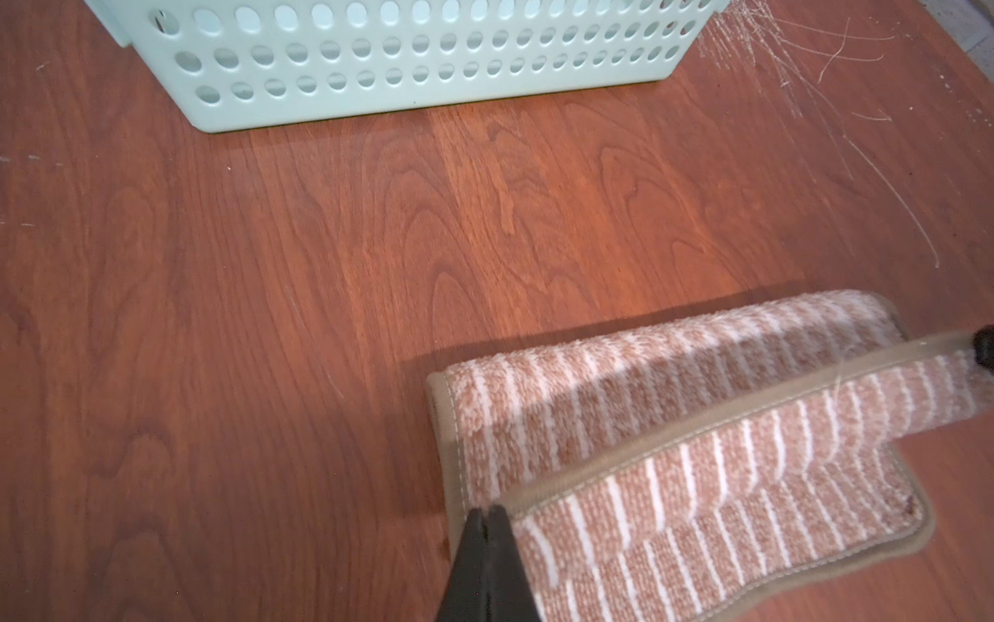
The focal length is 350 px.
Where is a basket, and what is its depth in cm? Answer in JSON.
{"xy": [253, 63], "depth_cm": 15.5}
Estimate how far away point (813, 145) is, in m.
0.259
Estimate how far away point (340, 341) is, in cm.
16.0
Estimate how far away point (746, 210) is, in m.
0.226
